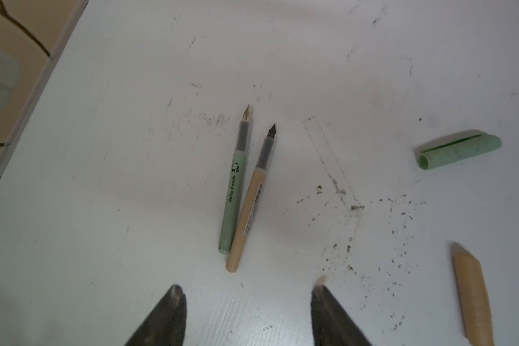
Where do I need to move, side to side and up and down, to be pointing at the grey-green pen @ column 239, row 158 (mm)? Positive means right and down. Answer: -8, -6
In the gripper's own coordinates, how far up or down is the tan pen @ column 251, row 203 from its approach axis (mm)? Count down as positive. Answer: 22
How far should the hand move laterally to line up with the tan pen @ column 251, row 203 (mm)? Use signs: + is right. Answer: 2
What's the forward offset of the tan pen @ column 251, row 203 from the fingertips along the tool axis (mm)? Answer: 96
